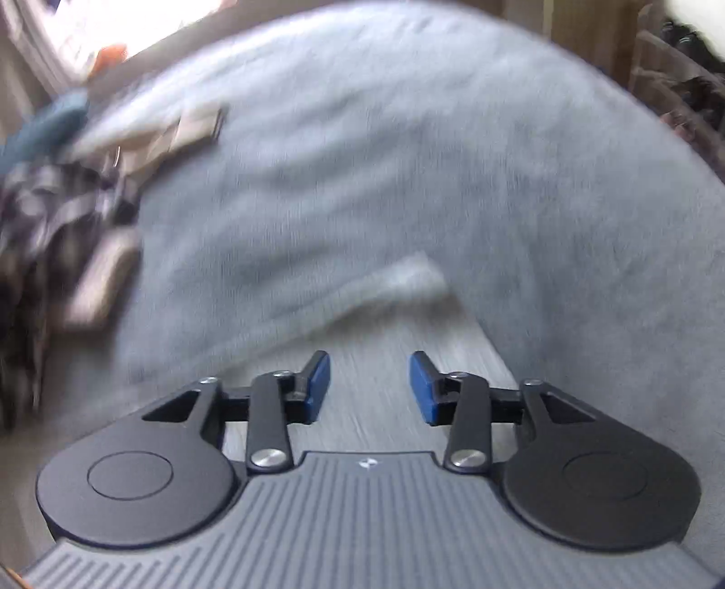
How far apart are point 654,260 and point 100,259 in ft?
1.595

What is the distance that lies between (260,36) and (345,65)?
0.521 meters

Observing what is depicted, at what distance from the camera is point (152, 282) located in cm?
24.5

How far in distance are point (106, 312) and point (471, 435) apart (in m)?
0.310

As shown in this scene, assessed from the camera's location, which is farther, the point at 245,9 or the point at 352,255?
the point at 245,9

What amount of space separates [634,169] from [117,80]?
84.92 inches

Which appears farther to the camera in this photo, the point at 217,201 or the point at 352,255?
the point at 217,201

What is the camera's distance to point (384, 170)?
266 mm

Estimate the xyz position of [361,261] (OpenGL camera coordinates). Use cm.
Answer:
(-0.3, 1.4, -21.8)

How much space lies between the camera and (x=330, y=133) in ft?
1.025

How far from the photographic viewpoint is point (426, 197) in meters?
0.241

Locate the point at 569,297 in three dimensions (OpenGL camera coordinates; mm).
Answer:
(124, -9, -178)

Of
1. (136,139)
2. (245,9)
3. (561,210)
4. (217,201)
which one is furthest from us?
(245,9)

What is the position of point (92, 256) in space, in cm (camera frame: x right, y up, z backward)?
(-28.5, 2.8, -26.5)

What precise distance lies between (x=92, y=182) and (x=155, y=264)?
0.701 feet

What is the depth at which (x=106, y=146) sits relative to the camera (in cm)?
36.5

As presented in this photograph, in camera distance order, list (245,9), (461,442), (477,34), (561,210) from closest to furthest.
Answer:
(461,442), (561,210), (477,34), (245,9)

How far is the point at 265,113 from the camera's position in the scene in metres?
0.372

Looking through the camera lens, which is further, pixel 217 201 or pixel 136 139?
pixel 136 139

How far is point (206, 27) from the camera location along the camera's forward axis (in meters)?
1.228

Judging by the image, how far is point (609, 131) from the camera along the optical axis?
0.272 metres

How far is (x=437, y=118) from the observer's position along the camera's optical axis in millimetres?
301

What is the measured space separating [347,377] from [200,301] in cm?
12.6
